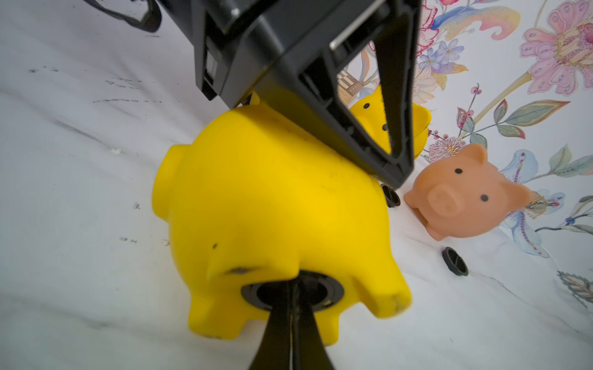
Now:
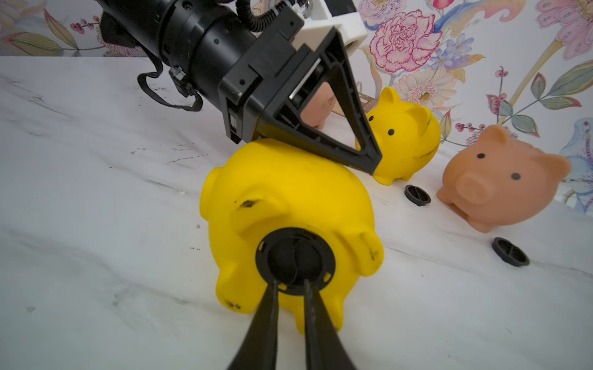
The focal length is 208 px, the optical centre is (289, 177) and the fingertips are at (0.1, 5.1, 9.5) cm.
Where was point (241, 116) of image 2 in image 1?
[229, 58]
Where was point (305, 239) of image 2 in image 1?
[311, 277]
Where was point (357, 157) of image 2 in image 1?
[386, 165]
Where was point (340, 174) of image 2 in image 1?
[366, 189]
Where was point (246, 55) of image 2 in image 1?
out of view
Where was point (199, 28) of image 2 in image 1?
out of view
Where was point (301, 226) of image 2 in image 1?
[311, 270]
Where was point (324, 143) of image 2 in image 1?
[356, 138]
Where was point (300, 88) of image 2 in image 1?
[350, 34]
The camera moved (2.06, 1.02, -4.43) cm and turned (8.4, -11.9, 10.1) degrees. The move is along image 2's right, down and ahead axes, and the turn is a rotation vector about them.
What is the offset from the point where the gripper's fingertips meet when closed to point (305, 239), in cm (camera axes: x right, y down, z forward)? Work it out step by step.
In image 1: (311, 277)
Lens distortion: small
Without the rotation = (311, 277) rotated by (-8.4, 11.9, -10.1) degrees = (384, 314)
Disparity in x = 384 - 305 = 79 px
Pixels from centre = 384 - 289 = 95 px
Depth = (focal length · move right - pixels from centre · move ahead) / disparity = (208 · 2.06 - 95 · (-4.43)) / 79 = (428.48 - (-420.85)) / 79 = 849.33 / 79 = 10.8 cm
Right of the camera ≈ 0.8 cm
Down from the camera ≈ 3.0 cm
Offset = (right, down, depth) - fingertips = (0.8, 3.0, 10.8) - (0.1, 5.1, 9.5) = (0.7, -2.1, 1.3) cm
If I closed now, would that point be between the fingertips? no
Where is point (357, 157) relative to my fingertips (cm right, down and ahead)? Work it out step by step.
In image 1: (386, 165)
Lens distortion: small
Without the rotation = (386, 165) rotated by (-8.4, 11.9, -10.1) degrees = (443, 173)
Disparity in x = 443 - 357 = 86 px
Pixels from centre = 443 - 289 = 154 px
Depth = (focal length · move right - pixels from centre · move ahead) / disparity = (208 · 2.06 - 154 · (-4.43)) / 86 = (428.48 - (-682.22)) / 86 = 1110.7 / 86 = 12.9 cm
Right of the camera = (x - centre x) · depth / focal length = (357 - 289) · 12.9 / 208 = 4.2 cm
Down from the camera = (y - centre y) · depth / focal length = (157 - 177) · 12.9 / 208 = -1.2 cm
Offset = (right, down, depth) - fingertips = (4.2, -1.2, 12.9) - (0.1, 5.1, 9.5) = (4.1, -6.3, 3.4) cm
If I closed now, would that point be between the fingertips? no
